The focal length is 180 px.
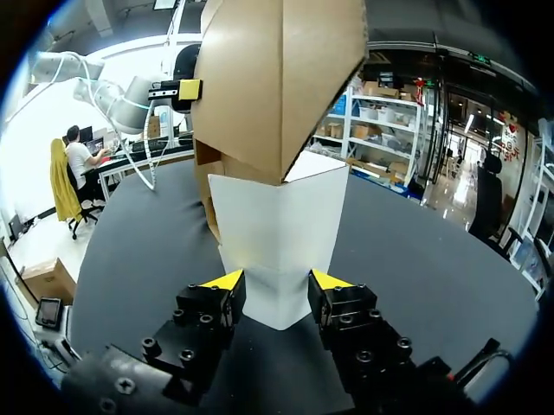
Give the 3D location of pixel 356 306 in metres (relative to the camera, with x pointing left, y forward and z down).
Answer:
(-0.035, 0.069, 0.045)

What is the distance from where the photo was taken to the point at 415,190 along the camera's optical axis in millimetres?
1951

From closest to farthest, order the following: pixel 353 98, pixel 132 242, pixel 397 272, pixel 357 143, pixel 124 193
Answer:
pixel 397 272 → pixel 132 242 → pixel 124 193 → pixel 353 98 → pixel 357 143

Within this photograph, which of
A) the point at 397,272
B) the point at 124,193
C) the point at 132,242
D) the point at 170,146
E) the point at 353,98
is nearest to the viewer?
the point at 397,272

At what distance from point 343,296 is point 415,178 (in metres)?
2.680

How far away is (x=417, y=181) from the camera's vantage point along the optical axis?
1.952 m

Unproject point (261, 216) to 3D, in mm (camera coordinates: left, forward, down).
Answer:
(9, 90, 4)

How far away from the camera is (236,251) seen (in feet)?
0.381

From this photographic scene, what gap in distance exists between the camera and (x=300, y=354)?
110 mm

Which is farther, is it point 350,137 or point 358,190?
point 350,137

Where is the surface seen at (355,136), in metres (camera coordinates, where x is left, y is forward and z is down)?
(-1.229, 2.600, -1.155)

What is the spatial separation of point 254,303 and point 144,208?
1.047 ft

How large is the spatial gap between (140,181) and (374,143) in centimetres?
277.8

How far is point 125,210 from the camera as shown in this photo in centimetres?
28.9

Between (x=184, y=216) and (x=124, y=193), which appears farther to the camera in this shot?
(x=124, y=193)

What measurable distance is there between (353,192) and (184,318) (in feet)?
1.414

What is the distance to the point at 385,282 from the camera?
17.6 centimetres

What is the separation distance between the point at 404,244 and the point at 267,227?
0.852 ft

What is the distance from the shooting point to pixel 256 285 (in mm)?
110

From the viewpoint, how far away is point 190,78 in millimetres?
191

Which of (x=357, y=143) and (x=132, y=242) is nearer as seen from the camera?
(x=132, y=242)

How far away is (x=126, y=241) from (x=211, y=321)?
0.255 metres

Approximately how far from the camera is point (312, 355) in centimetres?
10.9
